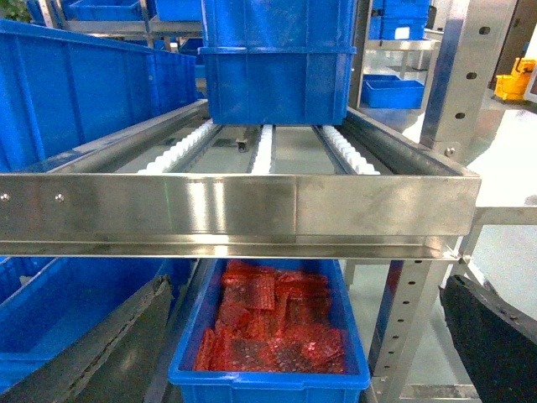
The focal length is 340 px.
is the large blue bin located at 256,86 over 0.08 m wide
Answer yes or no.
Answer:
yes
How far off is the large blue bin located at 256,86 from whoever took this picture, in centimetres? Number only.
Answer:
77.6
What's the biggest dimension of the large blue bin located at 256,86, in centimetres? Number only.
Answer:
32.5
